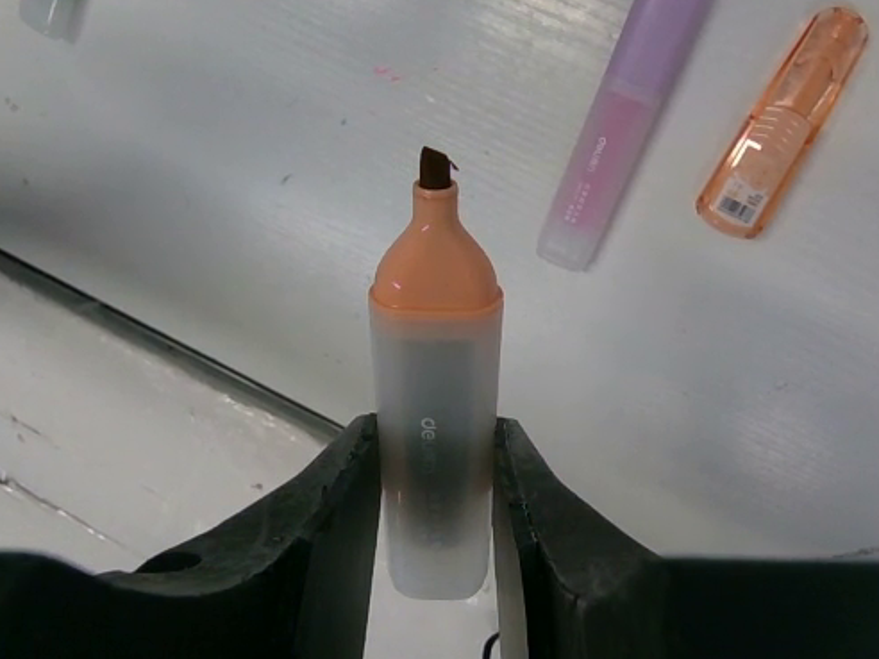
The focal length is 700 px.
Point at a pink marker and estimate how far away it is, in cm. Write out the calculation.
Pixel: (672, 0)
Opposite edges: (593, 105), (651, 129)
Span in pixels = sqrt((651 - 593)**2 + (129 - 105)**2) = 63 px
Physical span ~ 2.4 cm
Distance = focal length * physical span / span in pixels = 700 * 2.4 / 63 = 26.7 cm
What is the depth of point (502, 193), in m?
0.304
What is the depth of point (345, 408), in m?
0.363
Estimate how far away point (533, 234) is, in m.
0.306
